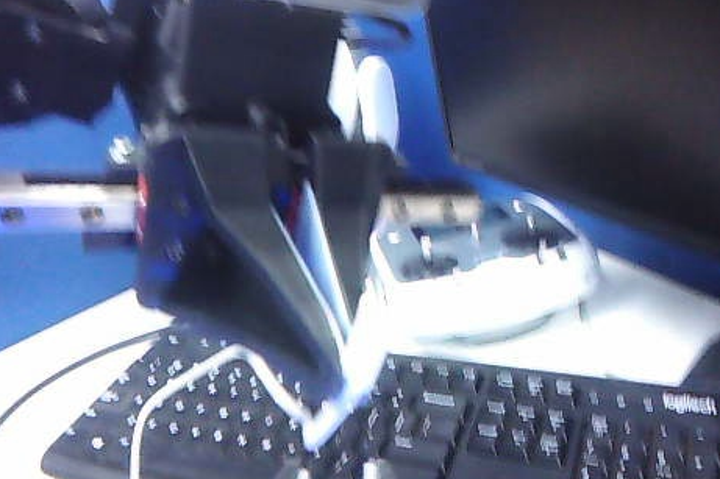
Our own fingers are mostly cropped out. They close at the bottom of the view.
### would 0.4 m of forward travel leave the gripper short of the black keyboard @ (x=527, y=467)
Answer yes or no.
no

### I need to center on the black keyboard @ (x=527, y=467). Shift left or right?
right

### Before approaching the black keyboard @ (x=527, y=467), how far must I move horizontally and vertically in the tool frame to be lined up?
0.075 m right, 0.261 m down

